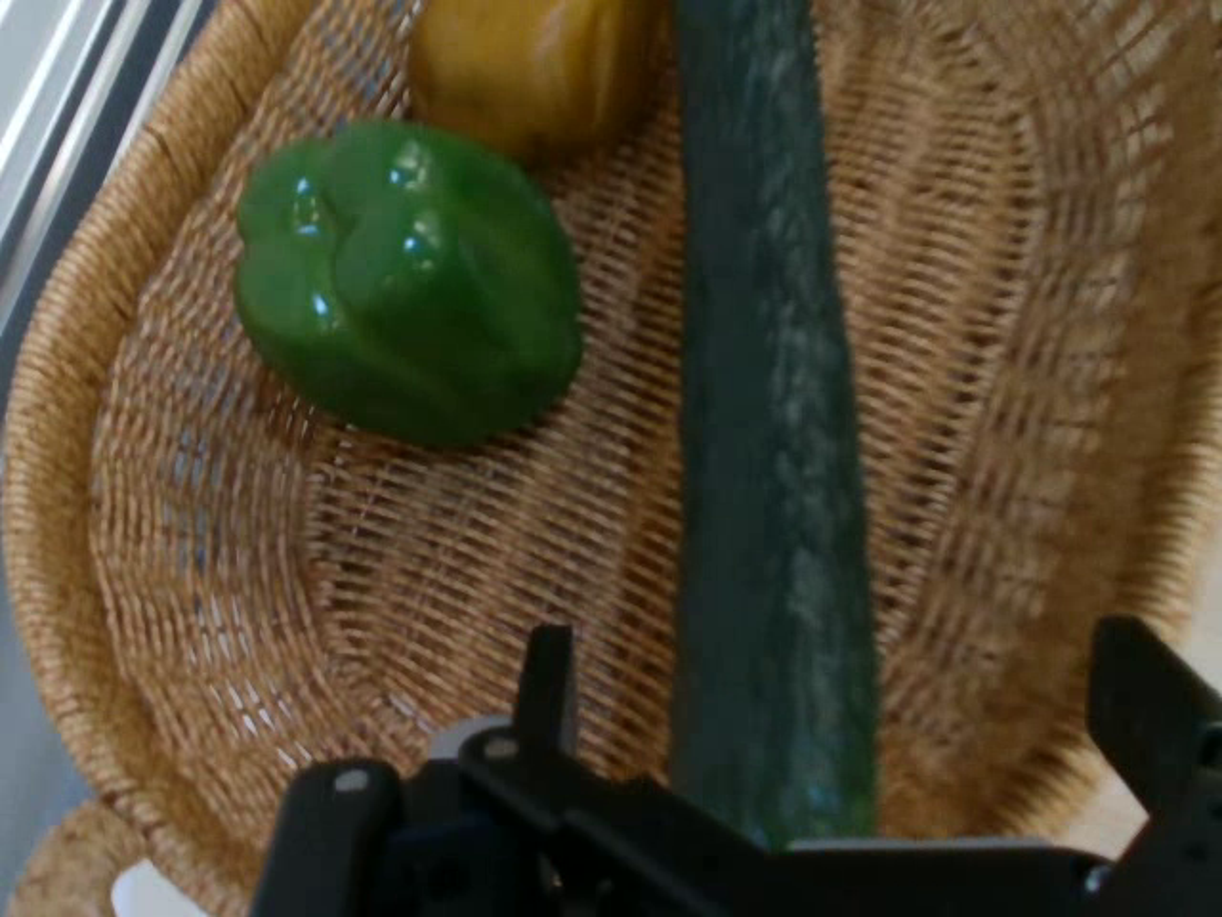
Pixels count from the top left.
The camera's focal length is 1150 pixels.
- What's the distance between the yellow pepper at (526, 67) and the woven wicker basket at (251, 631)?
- about 16.7 cm
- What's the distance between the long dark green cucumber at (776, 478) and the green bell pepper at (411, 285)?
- about 9.2 cm
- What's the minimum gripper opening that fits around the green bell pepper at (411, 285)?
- about 8.8 cm
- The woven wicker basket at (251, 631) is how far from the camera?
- about 30.7 cm
